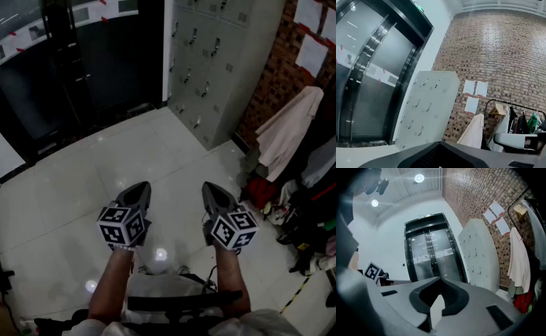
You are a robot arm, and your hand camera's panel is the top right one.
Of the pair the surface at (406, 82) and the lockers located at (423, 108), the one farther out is the surface at (406, 82).
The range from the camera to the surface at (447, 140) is 4.3 ft.
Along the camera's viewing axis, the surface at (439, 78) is 4.9 ft out.
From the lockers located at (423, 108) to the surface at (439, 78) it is 2.1 ft.
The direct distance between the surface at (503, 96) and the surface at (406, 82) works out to 6.6 ft.
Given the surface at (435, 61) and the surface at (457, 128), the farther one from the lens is the surface at (435, 61).
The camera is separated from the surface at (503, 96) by 4.0 ft.
